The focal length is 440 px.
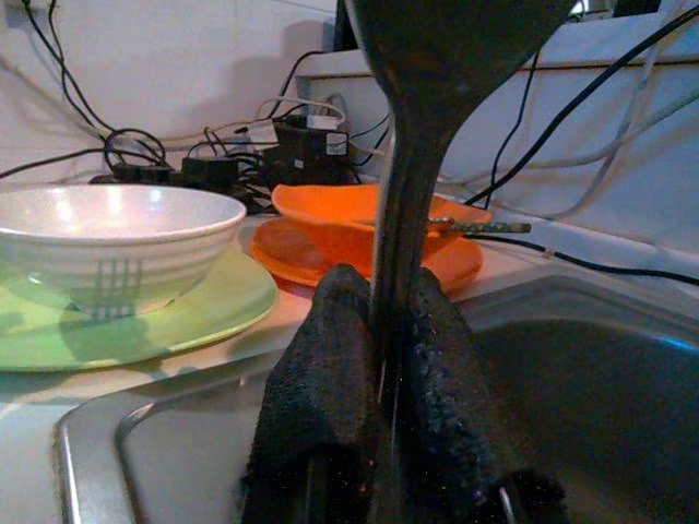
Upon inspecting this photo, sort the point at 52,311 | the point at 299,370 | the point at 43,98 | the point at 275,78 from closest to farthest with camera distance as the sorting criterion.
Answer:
the point at 299,370
the point at 52,311
the point at 43,98
the point at 275,78

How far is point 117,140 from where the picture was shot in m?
0.684

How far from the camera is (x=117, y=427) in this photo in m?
0.188

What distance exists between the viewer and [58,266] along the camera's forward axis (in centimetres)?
22.3

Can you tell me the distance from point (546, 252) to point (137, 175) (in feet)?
1.707

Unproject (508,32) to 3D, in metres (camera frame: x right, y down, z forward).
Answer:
(0.025, -0.036, 0.069)

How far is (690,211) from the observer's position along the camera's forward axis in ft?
1.190

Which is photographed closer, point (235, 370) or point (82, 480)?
point (82, 480)

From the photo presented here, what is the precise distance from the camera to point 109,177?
0.602m

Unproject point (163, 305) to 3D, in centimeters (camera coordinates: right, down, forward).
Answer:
(-12.3, 3.0, 28.6)

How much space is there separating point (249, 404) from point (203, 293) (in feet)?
0.407

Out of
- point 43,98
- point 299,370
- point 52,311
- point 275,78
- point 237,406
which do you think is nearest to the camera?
point 299,370

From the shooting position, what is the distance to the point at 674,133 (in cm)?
35.8

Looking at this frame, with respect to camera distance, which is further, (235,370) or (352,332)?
(235,370)

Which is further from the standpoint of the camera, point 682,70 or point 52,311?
point 682,70

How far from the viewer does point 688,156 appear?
35.5 centimetres

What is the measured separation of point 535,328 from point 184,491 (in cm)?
25.7

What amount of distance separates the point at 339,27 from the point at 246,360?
0.724m

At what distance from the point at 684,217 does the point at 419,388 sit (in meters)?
0.413

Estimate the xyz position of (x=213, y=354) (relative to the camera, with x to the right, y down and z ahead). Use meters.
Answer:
(-0.078, 0.054, 0.248)

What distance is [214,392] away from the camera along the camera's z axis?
0.216 m

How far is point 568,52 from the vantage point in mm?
407

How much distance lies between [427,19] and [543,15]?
0.063ft
